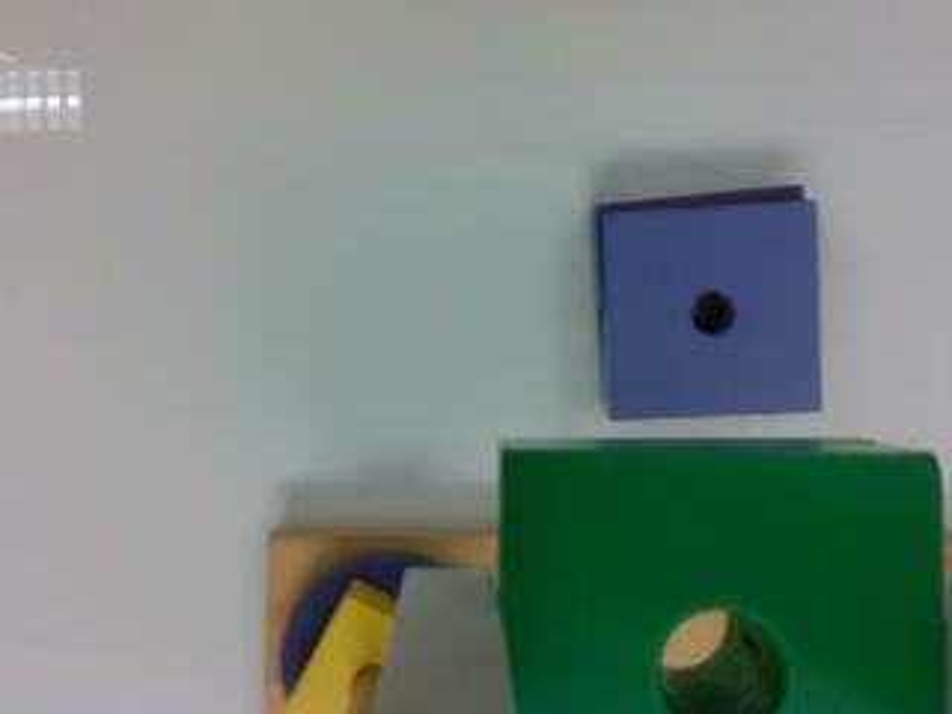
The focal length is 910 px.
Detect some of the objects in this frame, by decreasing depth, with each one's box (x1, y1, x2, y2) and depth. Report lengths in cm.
wooden board: [265, 530, 500, 714]; 36.1 cm
blue square block: [595, 187, 821, 419]; 35.0 cm
dark blue disc: [280, 550, 434, 696]; 34.3 cm
yellow block: [286, 580, 396, 714]; 32.2 cm

